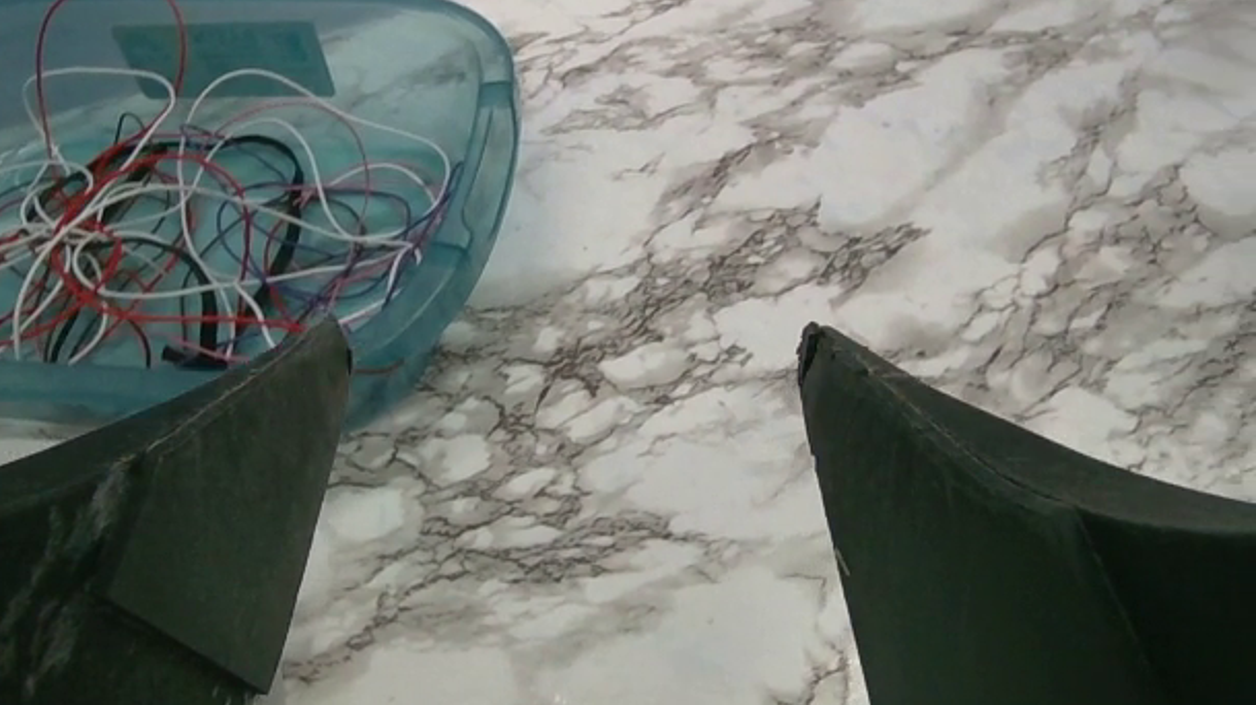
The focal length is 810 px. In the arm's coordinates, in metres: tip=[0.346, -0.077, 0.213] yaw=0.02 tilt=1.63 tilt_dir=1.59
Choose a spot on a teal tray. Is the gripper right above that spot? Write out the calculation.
Teal tray: at (419, 62)
Going straight down, the gripper lands at: (619, 665)
Error right in the image ~ -0.127 m
Error up in the image ~ 0.366 m
Image right, in the arm's axes = (cos(yaw), sin(yaw)) = (cos(0.02), sin(0.02)) = (1.000, 0.020)
Image up, in the arm's axes = (-sin(yaw), cos(yaw)) = (-0.020, 1.000)
Move = error right * image right + error up * image up = -0.127 * (1.000, 0.020) + 0.366 * (-0.020, 1.000) = (-0.134, 0.363) m
Target = tip + move = (0.346, -0.077) + (-0.134, 0.363) = (0.212, 0.286) m
Length of the move = sqrt((-0.134)**2 + 0.363**2) = 0.387 m
Lined up (within 0.02 m)? 0.387 >= 0.02, so no
